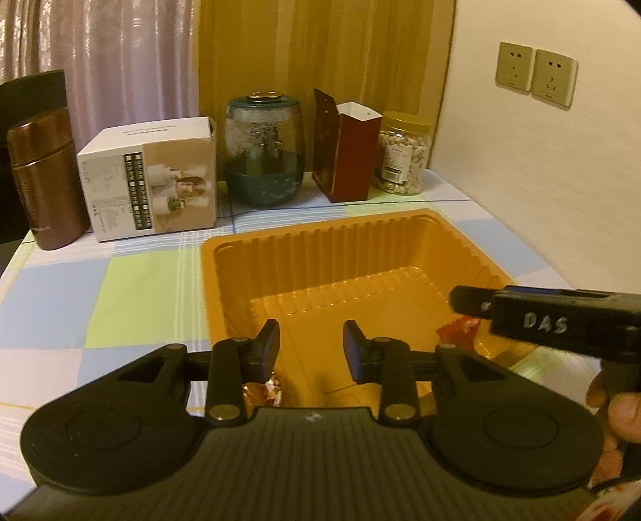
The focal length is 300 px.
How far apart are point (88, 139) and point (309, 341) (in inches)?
54.18

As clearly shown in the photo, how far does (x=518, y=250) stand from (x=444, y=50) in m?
0.442

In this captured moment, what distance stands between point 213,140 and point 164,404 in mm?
341

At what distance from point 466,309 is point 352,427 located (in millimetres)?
149

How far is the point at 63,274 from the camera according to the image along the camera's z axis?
0.289m

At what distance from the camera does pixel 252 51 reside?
0.405 metres

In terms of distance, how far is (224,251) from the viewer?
0.886ft

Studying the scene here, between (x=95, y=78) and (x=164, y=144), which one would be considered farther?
(x=95, y=78)

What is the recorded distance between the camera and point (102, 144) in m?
0.299

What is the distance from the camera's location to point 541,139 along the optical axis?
14.34 inches

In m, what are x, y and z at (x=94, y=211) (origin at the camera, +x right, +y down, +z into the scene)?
(-0.292, -0.056, 0.320)

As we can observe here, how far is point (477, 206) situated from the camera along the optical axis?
0.523 m

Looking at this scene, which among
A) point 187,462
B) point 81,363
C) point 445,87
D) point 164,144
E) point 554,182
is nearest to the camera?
point 187,462

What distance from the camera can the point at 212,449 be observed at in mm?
47

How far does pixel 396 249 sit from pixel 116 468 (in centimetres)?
33.7

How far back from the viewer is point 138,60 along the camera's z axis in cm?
89.8

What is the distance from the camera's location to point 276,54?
42.0 centimetres

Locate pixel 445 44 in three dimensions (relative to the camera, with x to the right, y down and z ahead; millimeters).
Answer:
(283, -449, 480)

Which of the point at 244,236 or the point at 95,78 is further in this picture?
the point at 95,78

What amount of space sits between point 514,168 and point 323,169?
0.350 meters

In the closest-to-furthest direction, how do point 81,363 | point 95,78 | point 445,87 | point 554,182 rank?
point 81,363 → point 554,182 → point 445,87 → point 95,78

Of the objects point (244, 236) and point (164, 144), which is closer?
point (244, 236)

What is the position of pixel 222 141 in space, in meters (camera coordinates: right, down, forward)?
(-0.141, -0.174, 0.429)
